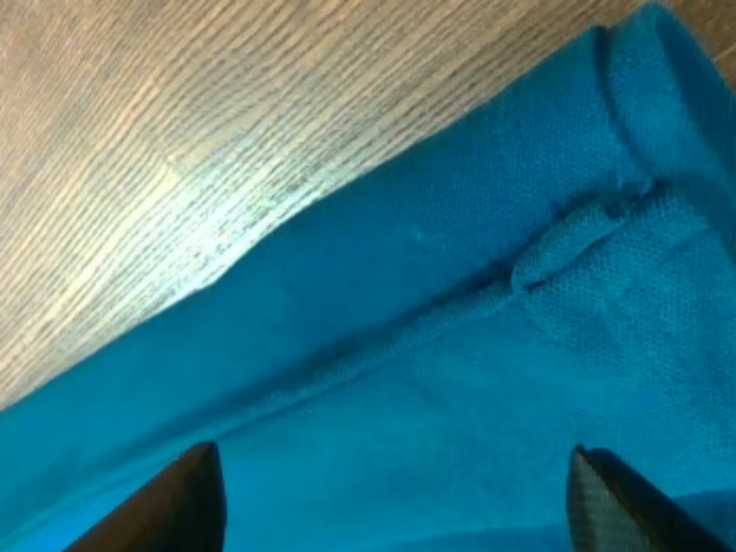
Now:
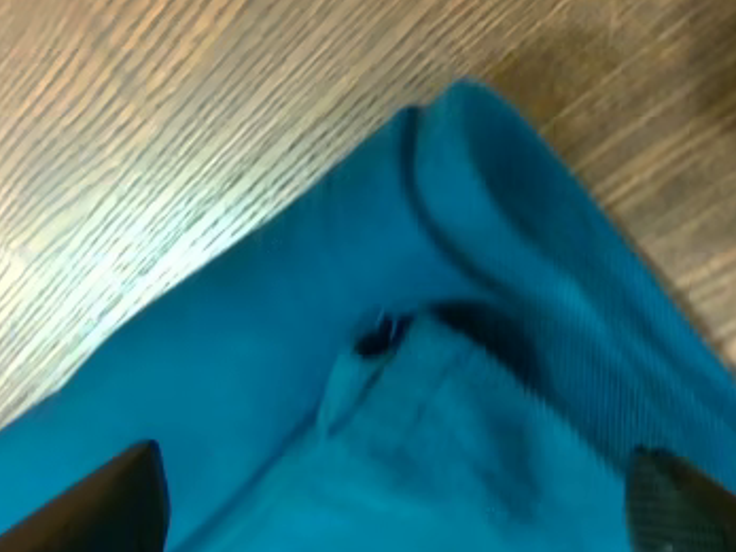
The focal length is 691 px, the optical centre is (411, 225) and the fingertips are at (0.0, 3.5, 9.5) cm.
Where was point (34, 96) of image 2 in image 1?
[209, 19]
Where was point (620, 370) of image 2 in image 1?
out of view
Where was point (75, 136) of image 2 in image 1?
[242, 58]
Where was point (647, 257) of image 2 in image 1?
out of view
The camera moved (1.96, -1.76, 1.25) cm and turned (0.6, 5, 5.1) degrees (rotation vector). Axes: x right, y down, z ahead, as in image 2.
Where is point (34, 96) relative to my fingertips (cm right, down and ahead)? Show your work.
In image 1: (209, 19)
Lens distortion: small
Without the rotation = (209, 19) rotated by (-0.6, -5, -5.1) degrees = (124, 43)
Disparity in x = 124 - 34 = 90 px
Pixels from centre = 124 - 411 = -287 px
Depth = (focal length * move right - pixels from centre * move ahead) / disparity = (691 * 1.96 - (-287) * 1.25) / 90 = (1354.36 - (-358.75)) / 90 = 1713.11 / 90 = 19.0 cm
Right of the camera = (x - centre x) * depth / focal length = (34 - 411) * 19.0 / 691 = -10.4 cm
Down from the camera = (y - centre y) * depth / focal length = (96 - 225) * 19.0 / 691 = -3.5 cm
From the fingertips = (right, down, depth) - fingertips = (-10.4, -3.5, 19.0) - (0.0, 3.5, 9.5) = (-10.4, -7.0, 9.5) cm
Between the fingers? no
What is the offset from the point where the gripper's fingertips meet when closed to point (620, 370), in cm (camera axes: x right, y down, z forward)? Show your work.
In image 1: out of view, so can't triangulate
Estimated depth ≈ 13.0 cm
Right of the camera = (x - centre x) * depth / focal length = (620 - 411) * 13.0 / 691 = 3.9 cm
Down from the camera = (y - centre y) * depth / focal length = (370 - 225) * 13.0 / 691 = 2.7 cm
From the fingertips = (right, down, depth) - fingertips = (3.9, 2.7, 13.0) - (0.0, 3.5, 9.5) = (3.9, -0.8, 3.5) cm
Between the fingers? no
